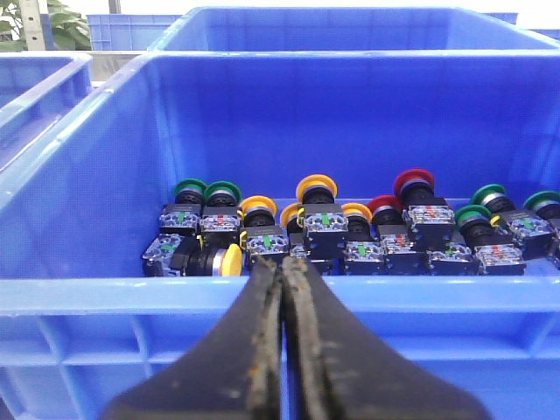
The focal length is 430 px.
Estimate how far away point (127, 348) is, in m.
0.159
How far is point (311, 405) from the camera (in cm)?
7.0
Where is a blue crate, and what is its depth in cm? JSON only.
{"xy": [115, 32], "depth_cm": 138.7}
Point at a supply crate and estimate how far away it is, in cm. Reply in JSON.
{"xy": [259, 122], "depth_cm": 43.2}
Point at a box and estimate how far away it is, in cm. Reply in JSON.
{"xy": [206, 28], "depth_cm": 69.3}
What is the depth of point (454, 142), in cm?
44.5
